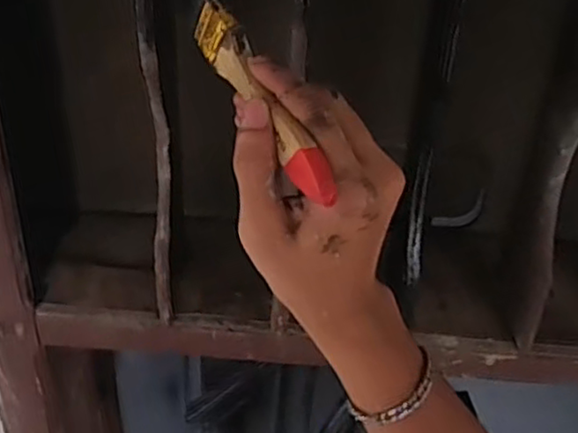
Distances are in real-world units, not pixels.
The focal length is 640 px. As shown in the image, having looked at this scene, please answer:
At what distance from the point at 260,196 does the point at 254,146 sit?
0.02 meters

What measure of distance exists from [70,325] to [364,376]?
331 millimetres

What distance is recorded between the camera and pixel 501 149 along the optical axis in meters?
0.59

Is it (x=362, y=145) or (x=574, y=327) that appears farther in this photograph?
(x=574, y=327)

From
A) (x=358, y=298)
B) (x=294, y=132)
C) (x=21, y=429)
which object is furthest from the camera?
(x=21, y=429)

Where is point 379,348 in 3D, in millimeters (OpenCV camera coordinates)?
(44, 63, 336)

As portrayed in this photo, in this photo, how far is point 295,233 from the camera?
307mm

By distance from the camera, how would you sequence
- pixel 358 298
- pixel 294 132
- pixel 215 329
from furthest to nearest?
pixel 215 329 → pixel 358 298 → pixel 294 132

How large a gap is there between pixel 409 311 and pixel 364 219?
1.059 ft

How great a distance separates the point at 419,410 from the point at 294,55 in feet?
0.71

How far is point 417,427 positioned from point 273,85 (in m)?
0.18

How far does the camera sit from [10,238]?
1.684 ft

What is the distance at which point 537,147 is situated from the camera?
514 millimetres

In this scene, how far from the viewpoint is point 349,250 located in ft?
1.01

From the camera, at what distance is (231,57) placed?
12.39 inches

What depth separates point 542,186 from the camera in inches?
20.11

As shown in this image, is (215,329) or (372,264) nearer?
(372,264)

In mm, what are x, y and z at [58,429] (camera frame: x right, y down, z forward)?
(-237, 212, 692)

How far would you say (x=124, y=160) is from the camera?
26.79 inches

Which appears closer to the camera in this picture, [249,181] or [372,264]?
[249,181]

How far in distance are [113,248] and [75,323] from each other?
0.314ft

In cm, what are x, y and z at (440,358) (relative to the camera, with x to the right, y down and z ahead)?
(12.7, 11.6, 58.2)

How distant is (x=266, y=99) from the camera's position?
0.30 m
